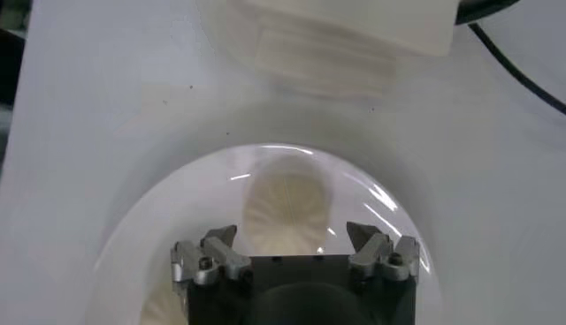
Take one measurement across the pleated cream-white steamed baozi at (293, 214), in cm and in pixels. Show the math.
Actual span ≈ 8.3 cm
Edge pixels: (243, 214), (328, 214)
Span in pixels = 328 - 243 = 85 px
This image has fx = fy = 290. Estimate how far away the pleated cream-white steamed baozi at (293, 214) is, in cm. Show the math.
Distance from the camera = focal length * actual span / span in pixels = 290 * 8.3 / 85 = 28.3 cm
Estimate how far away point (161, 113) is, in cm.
29.2
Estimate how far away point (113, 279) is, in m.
0.253
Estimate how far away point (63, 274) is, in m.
0.267
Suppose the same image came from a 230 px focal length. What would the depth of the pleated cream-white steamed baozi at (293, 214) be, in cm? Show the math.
Distance from the camera = focal length * actual span / span in pixels = 230 * 8.3 / 85 = 22.5 cm
